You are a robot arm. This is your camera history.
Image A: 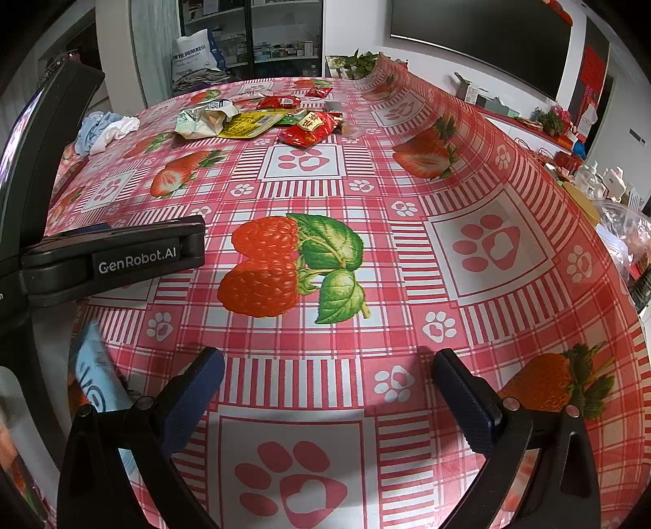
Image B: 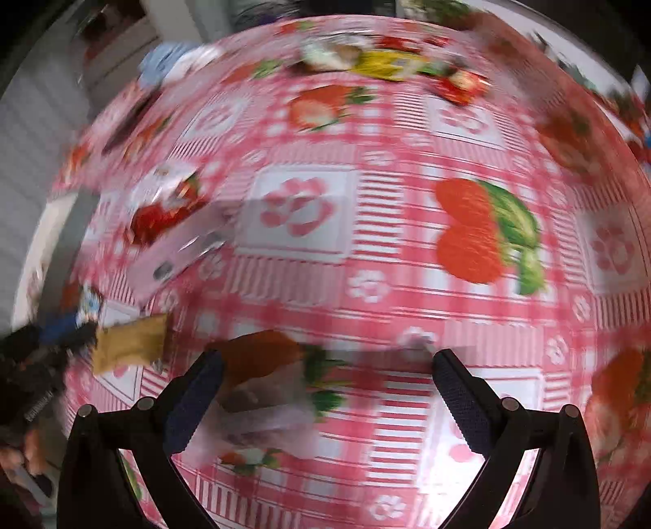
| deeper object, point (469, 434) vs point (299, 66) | point (299, 66) |
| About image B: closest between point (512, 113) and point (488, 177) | point (488, 177) |
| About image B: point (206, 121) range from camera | 8.3 inches |
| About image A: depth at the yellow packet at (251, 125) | 10.4 inches |
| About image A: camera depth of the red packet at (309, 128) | 8.7 inches |
